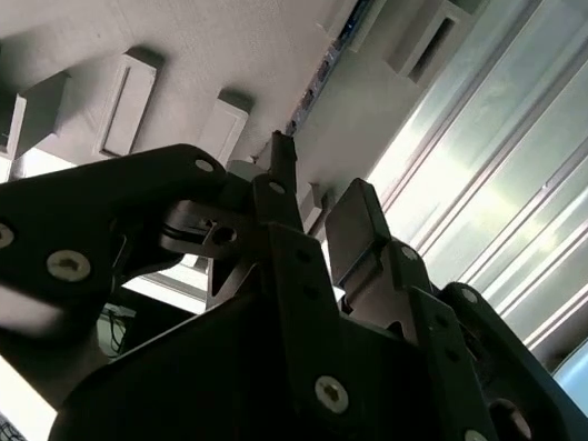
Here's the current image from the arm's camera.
Determine whether point 492,319 or point 294,112 is closer to the camera.
Point 492,319 is nearer.
Tell me how far into the scene point 52,78 sits, measured from the camera.
That's 20.4cm.
By how much does the camera's distance to point 508,198 exceed its distance to point 565,76?
My estimate is 3.8cm.
Is point 458,89 located more distant from the camera compared to point 447,216?
No.
